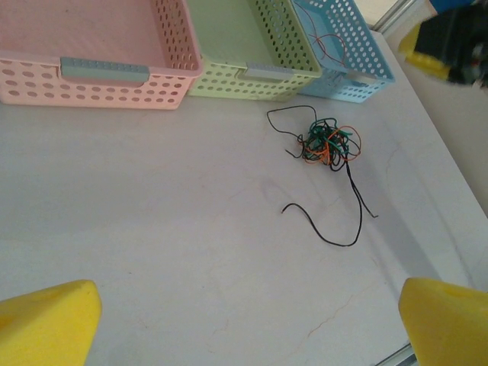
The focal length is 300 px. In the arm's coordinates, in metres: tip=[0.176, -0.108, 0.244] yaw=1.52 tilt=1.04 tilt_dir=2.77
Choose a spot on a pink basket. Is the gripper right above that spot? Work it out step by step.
Pink basket: pixel (131, 52)
Where the gripper would land: (132, 331)
Error right in the image ≈ -0.061 m
Error up in the image ≈ 0.340 m
Image right, in the arm's axes = (cos(yaw), sin(yaw)) = (cos(1.52), sin(1.52)) = (0.051, 0.999)
Image up, in the arm's axes = (-sin(yaw), cos(yaw)) = (-0.999, 0.051)
Move = error right × image right + error up × image up = -0.061 × (0.051, 0.999) + 0.340 × (-0.999, 0.051) = (-0.343, -0.044) m
Goal = tip + move = (0.176, -0.108) + (-0.343, -0.044) = (-0.167, -0.152) m
Length of the move = √((-0.343)² + (-0.044)²) = 0.346 m
Lined up (within 0.02 m)? 0.346 ≥ 0.02, so no
